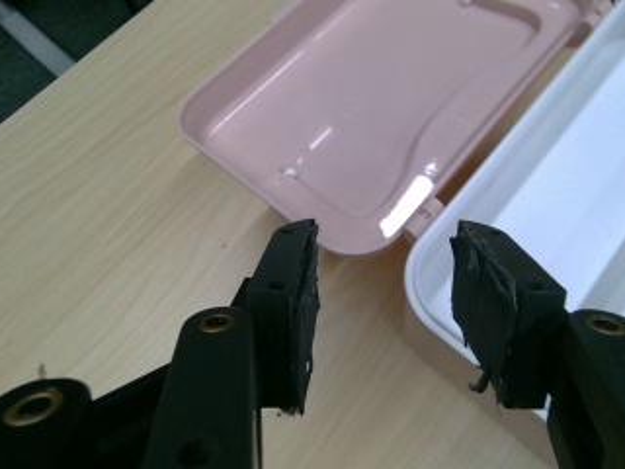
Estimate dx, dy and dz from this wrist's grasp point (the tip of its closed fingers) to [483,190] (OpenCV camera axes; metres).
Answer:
(0.061, -0.028, 0.082)

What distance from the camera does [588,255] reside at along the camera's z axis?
7.45 inches

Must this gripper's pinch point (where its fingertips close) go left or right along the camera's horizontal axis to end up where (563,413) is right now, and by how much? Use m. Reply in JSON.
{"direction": "right", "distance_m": 0.022}

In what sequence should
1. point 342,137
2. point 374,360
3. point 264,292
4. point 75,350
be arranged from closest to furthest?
point 264,292 → point 342,137 → point 374,360 → point 75,350

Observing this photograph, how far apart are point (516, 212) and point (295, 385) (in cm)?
16.6

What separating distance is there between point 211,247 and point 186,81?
16.9 cm

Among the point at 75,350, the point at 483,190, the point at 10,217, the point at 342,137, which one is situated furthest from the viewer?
the point at 10,217

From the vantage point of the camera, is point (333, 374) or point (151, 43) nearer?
point (333, 374)

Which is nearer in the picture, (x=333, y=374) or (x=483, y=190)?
(x=483, y=190)

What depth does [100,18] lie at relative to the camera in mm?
1395

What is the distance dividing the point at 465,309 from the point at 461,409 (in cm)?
20.2

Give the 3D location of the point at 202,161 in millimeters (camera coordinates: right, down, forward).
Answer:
(-92, -62, 367)

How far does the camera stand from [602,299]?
0.183m

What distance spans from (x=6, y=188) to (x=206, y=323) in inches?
15.81

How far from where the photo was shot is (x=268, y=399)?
8.1 cm

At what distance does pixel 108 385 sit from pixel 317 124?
0.763 ft

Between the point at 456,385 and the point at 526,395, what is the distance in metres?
0.213

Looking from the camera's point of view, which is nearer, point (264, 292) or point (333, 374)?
point (264, 292)

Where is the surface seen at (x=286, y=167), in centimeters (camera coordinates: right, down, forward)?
(-1.5, -4.0, 25.2)

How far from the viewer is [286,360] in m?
0.078

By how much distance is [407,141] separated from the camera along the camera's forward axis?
0.240 m

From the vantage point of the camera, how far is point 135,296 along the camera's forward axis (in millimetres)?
332

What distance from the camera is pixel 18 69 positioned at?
136.2 cm

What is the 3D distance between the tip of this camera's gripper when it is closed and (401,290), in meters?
0.195

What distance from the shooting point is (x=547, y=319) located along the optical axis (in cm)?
7.1

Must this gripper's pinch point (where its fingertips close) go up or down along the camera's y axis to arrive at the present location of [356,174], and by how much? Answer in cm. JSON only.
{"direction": "up", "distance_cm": 4.1}

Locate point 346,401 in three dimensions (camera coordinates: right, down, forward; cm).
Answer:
(2.3, 11.1, 27.9)
